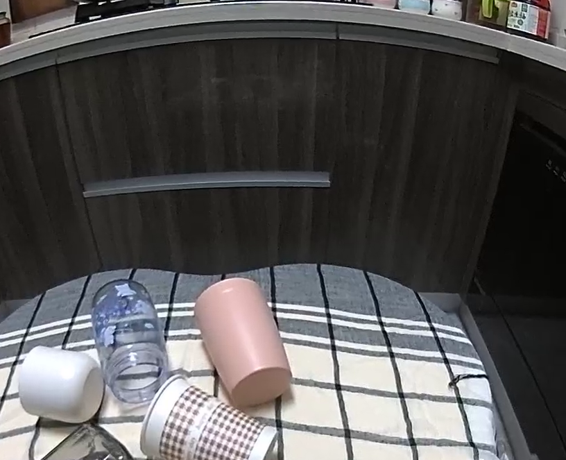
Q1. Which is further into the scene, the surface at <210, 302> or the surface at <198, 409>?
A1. the surface at <210, 302>

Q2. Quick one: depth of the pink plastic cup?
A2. 36.1 centimeters

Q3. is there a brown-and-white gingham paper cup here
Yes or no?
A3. yes

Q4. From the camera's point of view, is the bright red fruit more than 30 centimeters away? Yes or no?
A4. I'd need a view that shows the bright red fruit, and this one doesn't.

